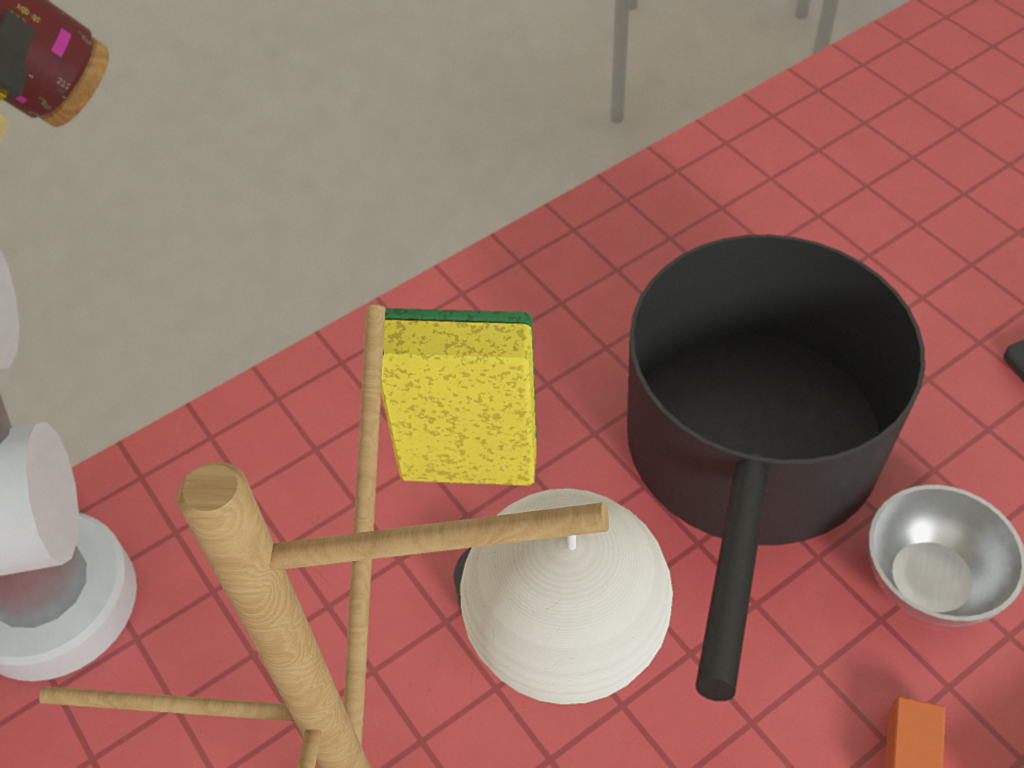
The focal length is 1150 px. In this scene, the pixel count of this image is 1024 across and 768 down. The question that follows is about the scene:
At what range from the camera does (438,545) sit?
284 millimetres

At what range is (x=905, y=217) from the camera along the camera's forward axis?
1.011 meters

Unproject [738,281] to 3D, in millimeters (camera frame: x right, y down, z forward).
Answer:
(174, -79, 886)

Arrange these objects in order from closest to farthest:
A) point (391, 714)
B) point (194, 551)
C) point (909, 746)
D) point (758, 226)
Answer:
point (909, 746) → point (391, 714) → point (194, 551) → point (758, 226)

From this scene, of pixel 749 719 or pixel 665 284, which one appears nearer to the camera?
pixel 749 719

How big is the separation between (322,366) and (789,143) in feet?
1.580

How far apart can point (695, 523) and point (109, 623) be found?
415 mm

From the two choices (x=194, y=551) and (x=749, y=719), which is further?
(x=194, y=551)

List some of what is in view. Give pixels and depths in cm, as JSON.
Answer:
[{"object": "sponge", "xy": [460, 395], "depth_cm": 51.3}, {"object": "bowl", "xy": [946, 555], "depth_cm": 81.3}]

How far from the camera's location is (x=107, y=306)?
7.033 feet

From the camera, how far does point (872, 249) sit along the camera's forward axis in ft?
3.248

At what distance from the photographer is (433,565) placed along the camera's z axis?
828 mm

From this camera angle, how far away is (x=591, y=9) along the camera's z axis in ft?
8.574

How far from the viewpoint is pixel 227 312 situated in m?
2.124

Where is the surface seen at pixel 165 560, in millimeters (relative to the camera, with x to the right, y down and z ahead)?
(-252, 129, 839)

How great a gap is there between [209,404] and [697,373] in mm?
390

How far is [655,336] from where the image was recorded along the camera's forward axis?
88.4 centimetres

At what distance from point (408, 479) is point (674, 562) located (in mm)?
309
